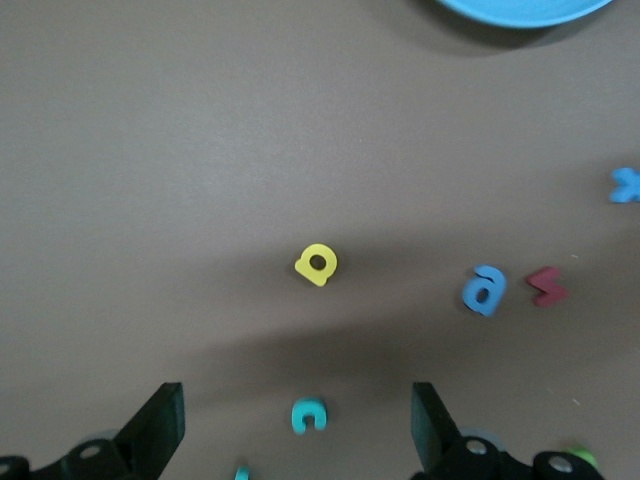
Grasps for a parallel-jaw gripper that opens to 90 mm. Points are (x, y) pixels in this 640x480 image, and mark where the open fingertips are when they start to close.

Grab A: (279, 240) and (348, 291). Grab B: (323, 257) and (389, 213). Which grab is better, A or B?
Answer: A

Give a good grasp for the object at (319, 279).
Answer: [[290, 242], [344, 281]]

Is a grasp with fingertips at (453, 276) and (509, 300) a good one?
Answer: Yes

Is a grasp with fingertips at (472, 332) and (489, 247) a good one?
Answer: Yes

